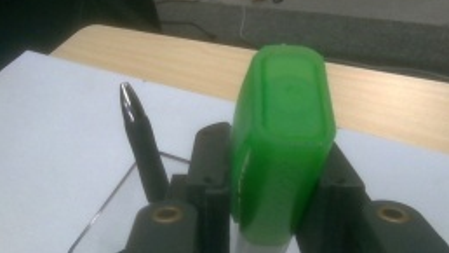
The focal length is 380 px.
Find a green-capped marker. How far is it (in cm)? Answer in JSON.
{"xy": [284, 131], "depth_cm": 7.1}
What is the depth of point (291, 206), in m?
0.08
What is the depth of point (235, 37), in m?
1.60
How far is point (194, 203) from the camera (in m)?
0.08
